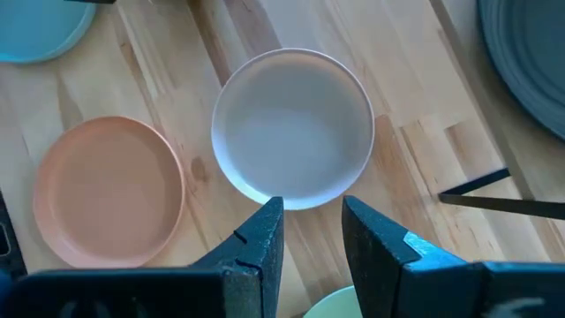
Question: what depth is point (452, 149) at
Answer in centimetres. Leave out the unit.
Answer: 33.4

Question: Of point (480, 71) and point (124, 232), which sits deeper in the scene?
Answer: point (124, 232)

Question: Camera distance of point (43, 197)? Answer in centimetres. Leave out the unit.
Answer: 35.2

